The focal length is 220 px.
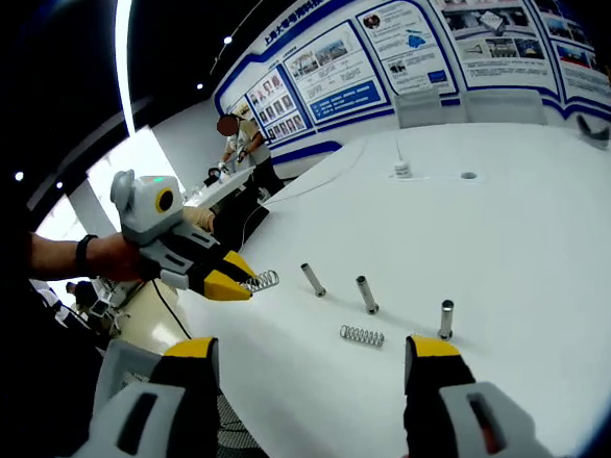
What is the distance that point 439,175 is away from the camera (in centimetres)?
44.3

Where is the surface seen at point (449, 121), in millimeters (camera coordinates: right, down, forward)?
(1355, -1046, 1569)

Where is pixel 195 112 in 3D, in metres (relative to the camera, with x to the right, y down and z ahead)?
(-2.489, -2.633, 4.001)

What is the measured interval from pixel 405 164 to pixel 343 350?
0.440 meters

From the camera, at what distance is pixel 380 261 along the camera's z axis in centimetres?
31.7

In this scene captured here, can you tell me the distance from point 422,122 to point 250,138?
5.789 feet

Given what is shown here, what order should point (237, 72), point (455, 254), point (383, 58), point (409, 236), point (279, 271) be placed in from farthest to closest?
1. point (237, 72)
2. point (383, 58)
3. point (279, 271)
4. point (409, 236)
5. point (455, 254)

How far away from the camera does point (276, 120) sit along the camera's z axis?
3.234 meters

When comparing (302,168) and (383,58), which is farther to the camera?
(302,168)

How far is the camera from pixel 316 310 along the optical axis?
29.4 centimetres

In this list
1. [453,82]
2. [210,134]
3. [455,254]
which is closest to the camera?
[455,254]

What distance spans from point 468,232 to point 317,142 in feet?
9.866

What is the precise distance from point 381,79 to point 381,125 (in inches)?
21.56

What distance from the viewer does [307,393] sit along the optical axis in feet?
0.625

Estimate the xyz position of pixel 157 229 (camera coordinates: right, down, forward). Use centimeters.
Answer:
(-16.1, -0.1, 20.0)

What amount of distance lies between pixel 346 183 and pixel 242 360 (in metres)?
0.535

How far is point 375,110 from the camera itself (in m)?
2.083

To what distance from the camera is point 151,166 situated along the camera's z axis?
11.452 ft

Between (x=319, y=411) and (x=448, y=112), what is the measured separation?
229.3 centimetres

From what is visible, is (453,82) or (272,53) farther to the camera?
(272,53)

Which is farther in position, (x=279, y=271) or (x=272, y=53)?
(x=272, y=53)

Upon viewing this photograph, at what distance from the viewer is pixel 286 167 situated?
387.4cm

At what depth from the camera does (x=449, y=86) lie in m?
1.338
